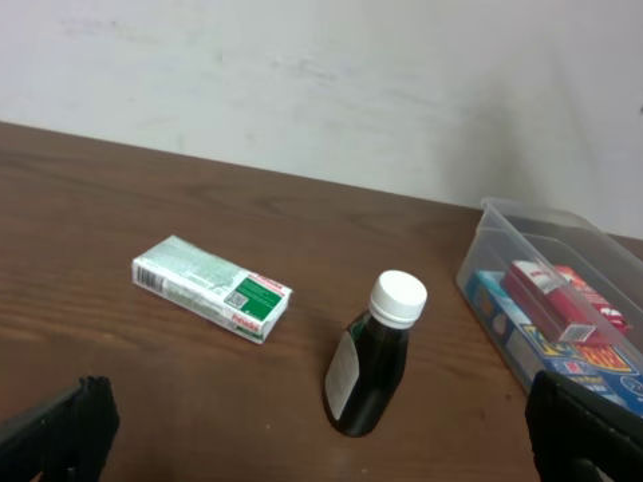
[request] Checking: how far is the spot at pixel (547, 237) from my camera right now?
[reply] Roughly 470 mm from the viewpoint.
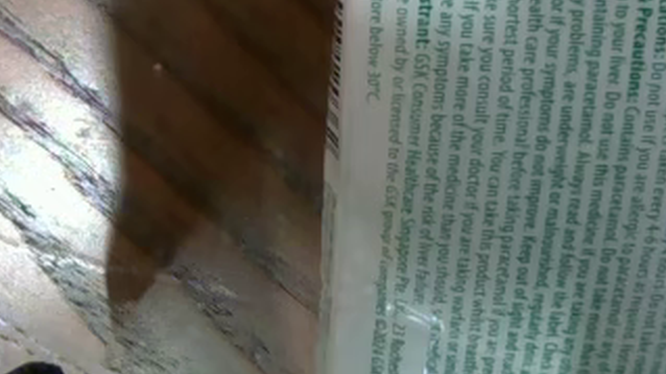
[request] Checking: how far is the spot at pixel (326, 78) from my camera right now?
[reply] Roughly 99 mm from the viewpoint.
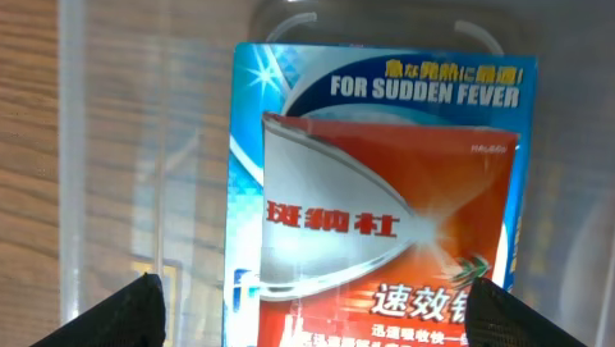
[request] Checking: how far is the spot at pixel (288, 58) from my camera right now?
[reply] Roughly 136 mm from the viewpoint.
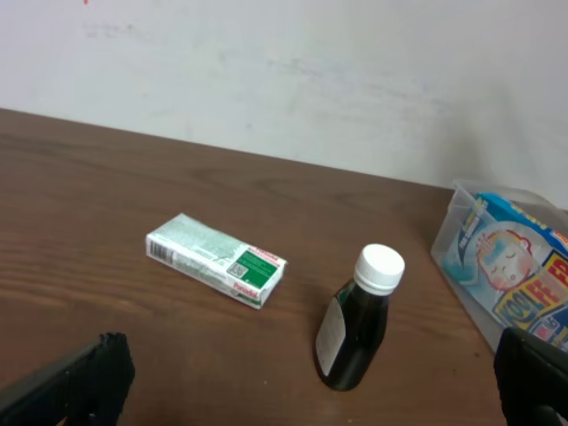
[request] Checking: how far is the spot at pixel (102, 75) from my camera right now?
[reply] Roughly 542 mm from the viewpoint.
